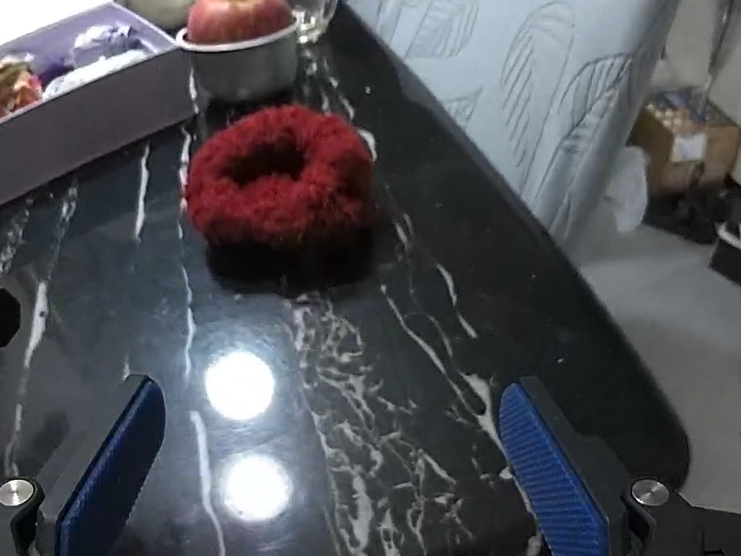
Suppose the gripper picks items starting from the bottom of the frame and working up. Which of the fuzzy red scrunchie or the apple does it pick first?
the fuzzy red scrunchie
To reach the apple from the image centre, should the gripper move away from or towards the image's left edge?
towards
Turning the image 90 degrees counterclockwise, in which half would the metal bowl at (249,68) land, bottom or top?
bottom
